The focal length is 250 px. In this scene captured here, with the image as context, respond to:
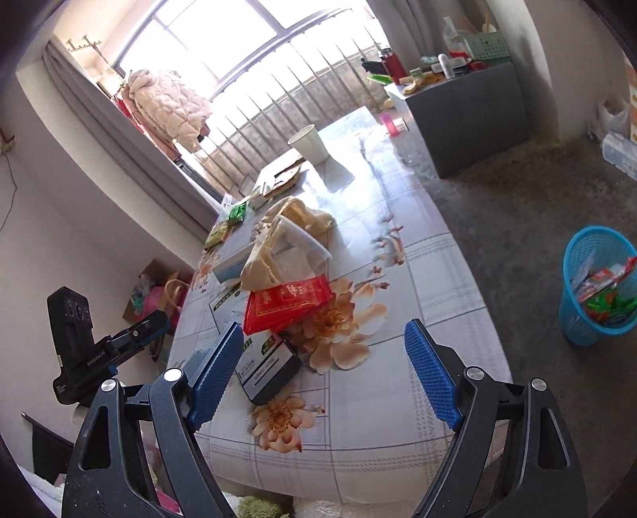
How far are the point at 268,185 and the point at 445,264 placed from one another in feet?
1.67

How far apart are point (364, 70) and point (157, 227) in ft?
6.46

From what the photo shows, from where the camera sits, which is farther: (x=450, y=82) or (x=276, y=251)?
(x=450, y=82)

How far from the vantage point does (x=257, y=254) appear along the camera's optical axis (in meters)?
0.26

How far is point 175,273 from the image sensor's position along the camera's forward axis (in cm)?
125.2

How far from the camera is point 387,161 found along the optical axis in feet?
1.27

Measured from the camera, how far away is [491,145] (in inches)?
30.95

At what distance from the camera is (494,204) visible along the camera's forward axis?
722 millimetres

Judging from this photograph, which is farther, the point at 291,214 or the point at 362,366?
the point at 291,214

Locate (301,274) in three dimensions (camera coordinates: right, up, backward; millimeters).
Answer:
(-26, -15, -279)

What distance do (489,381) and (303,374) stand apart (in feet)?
0.68

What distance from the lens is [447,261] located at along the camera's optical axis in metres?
0.22

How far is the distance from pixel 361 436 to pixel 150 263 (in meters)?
1.57

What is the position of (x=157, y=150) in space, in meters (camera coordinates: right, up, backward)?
(-0.913, 0.604, -1.004)

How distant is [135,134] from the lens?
35.55 inches

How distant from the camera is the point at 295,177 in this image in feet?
1.78

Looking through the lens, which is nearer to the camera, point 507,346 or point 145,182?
point 507,346

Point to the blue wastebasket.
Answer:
[597,287]

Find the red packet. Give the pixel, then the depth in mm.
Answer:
[288,302], 256 mm
